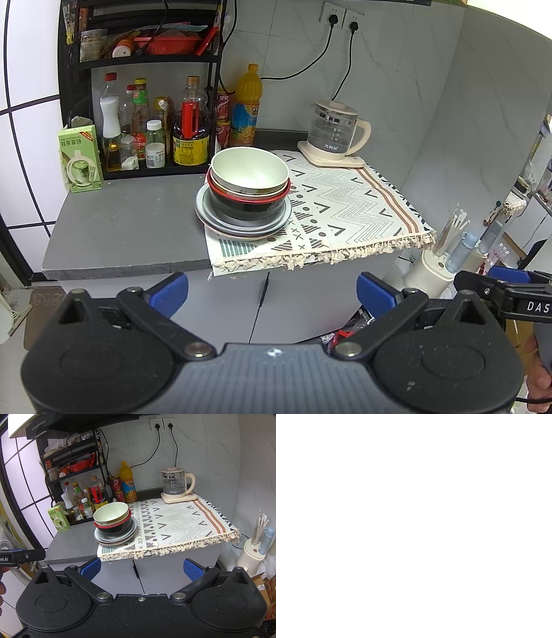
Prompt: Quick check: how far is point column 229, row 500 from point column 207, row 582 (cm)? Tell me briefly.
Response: 131.8cm or so.

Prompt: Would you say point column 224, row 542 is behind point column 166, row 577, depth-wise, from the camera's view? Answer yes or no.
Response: No

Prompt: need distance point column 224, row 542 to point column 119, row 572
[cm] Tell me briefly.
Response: About 54.2cm.

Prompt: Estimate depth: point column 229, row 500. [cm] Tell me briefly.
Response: About 103.8cm from the camera.

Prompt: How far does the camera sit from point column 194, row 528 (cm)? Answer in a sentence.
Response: I'd estimate 55.6cm.

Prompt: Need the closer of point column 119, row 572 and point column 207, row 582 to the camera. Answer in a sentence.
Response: Point column 207, row 582 is closer.

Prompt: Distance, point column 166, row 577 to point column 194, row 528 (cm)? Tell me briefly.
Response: Around 34.2cm.

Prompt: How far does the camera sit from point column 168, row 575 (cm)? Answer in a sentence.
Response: Point column 168, row 575 sits about 69.1cm away.

